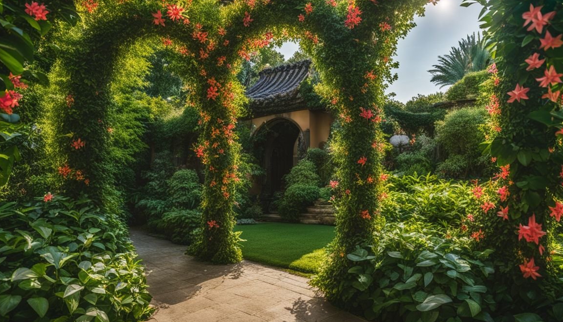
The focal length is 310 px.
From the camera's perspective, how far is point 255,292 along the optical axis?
3.59 meters

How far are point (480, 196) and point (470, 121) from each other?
7.24m

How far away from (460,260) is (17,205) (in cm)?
428

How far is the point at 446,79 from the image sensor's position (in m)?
25.1

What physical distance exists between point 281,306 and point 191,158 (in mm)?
9238

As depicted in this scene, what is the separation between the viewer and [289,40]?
4.37m

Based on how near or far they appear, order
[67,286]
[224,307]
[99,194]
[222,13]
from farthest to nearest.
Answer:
[222,13], [99,194], [224,307], [67,286]

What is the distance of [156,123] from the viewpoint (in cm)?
1100

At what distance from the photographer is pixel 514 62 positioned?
2314 millimetres

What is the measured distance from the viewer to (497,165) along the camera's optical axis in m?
2.46

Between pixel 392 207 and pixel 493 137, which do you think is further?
pixel 392 207

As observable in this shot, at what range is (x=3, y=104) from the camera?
1.65 meters

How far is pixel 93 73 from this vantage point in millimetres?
3950

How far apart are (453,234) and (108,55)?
4728mm

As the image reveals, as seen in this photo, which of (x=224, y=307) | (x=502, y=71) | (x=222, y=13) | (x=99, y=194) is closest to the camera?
(x=502, y=71)

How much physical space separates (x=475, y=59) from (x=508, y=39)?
2524cm

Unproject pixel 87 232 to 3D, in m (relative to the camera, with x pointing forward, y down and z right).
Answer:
(3.00, 0.71, -1.95)

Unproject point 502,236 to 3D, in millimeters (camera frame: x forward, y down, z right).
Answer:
(2498, 583, 1715)

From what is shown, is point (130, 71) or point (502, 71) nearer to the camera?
point (502, 71)

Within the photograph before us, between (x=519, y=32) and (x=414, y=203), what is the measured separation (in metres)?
3.07

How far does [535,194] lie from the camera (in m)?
2.22

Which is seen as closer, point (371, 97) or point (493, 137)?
point (493, 137)

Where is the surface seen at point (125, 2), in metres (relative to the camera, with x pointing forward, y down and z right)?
(4.04, -2.15, -2.13)
